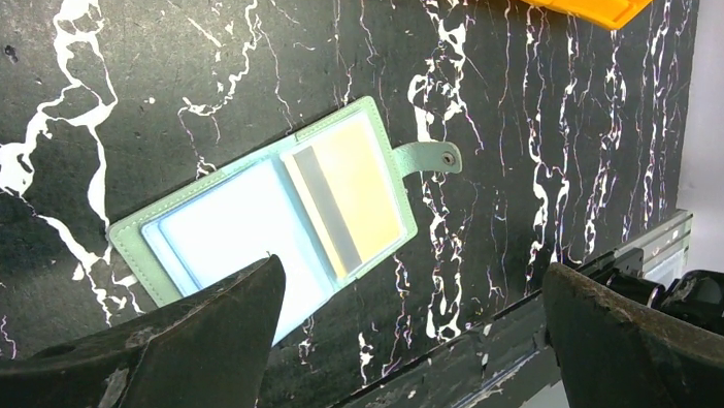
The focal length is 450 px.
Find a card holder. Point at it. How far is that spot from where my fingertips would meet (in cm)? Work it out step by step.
Where the fingertips would meet: at (409, 265), depth ≈ 14.9 cm
Card holder: at (304, 202), depth ≈ 25.5 cm
Forward = object depth - fingertip depth = 25.5 - 14.9 = 10.6 cm
Right of the fingertips ≈ -6.2 cm
Down from the fingertips ≈ -2.3 cm
Total distance = √(forward² + right² + down²) = √(10.6² + (-6.2)² + (-2.3)²) = 12.5 cm
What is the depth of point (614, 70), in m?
0.48
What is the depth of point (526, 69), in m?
0.38
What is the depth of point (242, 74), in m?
0.23
